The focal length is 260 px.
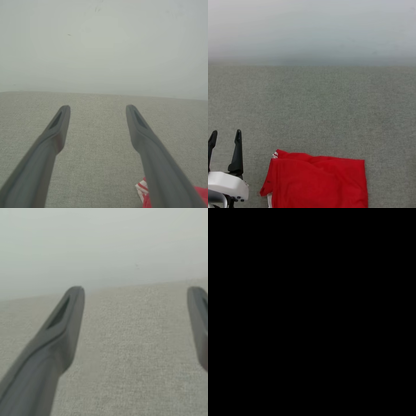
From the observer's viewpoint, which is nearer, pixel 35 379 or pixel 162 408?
pixel 35 379

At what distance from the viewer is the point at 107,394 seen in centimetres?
29.6

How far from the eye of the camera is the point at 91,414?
11.15 inches

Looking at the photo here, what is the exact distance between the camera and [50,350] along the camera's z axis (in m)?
0.080

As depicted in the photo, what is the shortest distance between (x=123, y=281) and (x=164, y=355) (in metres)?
0.404

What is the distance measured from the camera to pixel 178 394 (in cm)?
26.6

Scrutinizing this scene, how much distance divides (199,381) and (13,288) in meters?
0.672

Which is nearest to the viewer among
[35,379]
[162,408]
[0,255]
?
[35,379]

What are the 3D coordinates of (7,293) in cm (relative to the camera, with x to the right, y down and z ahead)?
(-29.2, -6.0, 83.4)

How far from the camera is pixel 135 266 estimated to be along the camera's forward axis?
65.6 centimetres

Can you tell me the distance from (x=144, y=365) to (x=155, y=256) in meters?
0.381

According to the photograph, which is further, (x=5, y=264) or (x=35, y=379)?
(x=5, y=264)

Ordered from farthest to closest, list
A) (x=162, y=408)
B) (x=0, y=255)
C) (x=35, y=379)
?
(x=0, y=255), (x=162, y=408), (x=35, y=379)

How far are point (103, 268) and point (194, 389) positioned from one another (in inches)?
18.55

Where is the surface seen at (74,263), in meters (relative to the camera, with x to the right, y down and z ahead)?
(-0.077, -0.130, 0.698)

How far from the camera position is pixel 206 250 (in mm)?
580

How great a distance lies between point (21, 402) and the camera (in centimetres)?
6.9

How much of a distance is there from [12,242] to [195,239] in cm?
47.7

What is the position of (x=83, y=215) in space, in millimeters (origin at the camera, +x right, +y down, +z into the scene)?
(-48, -229, 607)

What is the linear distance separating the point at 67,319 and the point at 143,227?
1.790 ft

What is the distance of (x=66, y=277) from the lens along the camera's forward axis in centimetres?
73.4

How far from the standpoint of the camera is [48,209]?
62.2 cm

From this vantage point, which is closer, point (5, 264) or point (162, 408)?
point (162, 408)
